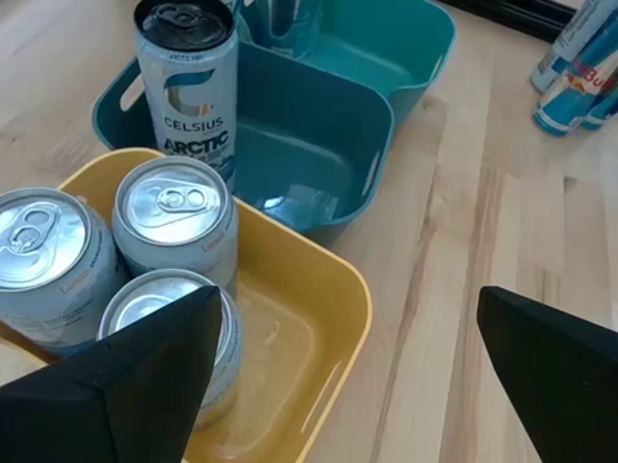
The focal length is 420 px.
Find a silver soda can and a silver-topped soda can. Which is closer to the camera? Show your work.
Silver soda can: pixel (187, 37), depth ≈ 22.5 cm
Silver-topped soda can: pixel (44, 275), depth ≈ 18.3 cm
Depths: 18.3 < 22.5
Closer to the camera: silver-topped soda can
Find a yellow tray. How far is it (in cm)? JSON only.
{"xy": [304, 300], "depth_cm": 30.6}
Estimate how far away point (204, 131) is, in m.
0.267
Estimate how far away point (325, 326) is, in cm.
30.5
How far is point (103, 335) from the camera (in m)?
0.175
